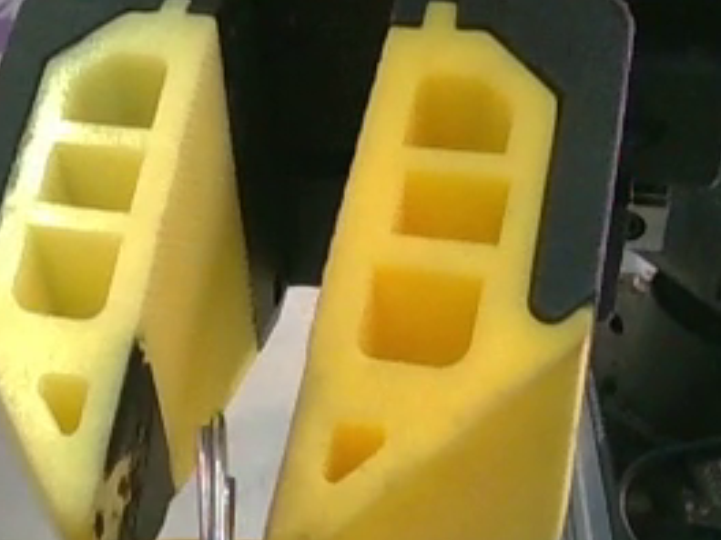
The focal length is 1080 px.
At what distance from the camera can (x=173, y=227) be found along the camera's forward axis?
0.11 metres

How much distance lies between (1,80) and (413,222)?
5.1 cm

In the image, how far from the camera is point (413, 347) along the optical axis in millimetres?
110

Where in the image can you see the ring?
(214, 500)

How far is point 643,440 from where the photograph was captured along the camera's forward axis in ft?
1.46

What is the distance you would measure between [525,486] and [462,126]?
0.04 m

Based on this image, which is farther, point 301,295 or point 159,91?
point 301,295

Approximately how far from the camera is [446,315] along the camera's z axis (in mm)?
107

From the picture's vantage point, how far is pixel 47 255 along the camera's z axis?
112 mm

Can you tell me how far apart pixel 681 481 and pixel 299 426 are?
0.36m

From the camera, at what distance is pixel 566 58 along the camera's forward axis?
115 mm

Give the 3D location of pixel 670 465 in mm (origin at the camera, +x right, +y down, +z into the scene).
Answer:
(117, 74, 434)

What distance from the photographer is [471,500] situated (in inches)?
4.08

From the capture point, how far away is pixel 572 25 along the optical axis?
117 millimetres

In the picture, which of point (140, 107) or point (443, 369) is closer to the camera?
point (443, 369)

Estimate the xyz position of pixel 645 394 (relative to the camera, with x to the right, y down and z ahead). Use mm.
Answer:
(109, 48, 439)

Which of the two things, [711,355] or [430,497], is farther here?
[711,355]

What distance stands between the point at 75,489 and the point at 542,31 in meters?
0.07
